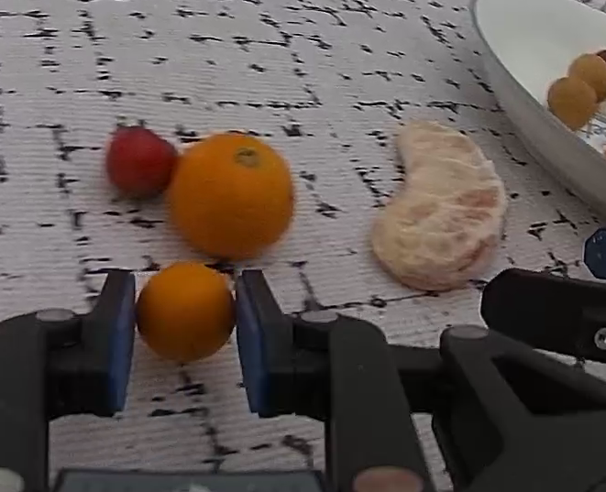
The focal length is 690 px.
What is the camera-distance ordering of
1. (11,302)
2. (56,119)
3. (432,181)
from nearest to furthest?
(11,302)
(56,119)
(432,181)

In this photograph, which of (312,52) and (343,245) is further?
(312,52)

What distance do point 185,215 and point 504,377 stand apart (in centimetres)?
12.3

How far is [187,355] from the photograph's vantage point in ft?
0.462

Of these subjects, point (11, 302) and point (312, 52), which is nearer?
point (11, 302)

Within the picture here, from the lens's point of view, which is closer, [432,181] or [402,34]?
[432,181]

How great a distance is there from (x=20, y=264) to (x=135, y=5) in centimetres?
16.2

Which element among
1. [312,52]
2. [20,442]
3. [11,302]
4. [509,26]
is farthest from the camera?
[509,26]

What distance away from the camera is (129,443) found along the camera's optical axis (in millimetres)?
156

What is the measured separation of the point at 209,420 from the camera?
16.8cm

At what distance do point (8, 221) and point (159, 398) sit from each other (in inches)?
2.82

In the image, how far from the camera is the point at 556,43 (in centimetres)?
37.6

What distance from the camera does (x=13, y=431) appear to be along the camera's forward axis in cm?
6.9

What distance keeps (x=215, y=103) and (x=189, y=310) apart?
0.464ft

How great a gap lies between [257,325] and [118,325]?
2.3 centimetres

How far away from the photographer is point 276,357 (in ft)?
0.346

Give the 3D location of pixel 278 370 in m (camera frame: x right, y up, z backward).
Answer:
(-0.003, -0.019, -0.102)

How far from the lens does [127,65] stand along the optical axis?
255 mm

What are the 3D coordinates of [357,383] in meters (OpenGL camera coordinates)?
(0.007, -0.018, -0.088)

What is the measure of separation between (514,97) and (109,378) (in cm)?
23.2

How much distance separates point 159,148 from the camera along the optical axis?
204 millimetres

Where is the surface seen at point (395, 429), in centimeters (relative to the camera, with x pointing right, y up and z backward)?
(1.1, -2.1, -7.7)

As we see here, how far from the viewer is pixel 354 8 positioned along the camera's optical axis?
0.357 metres
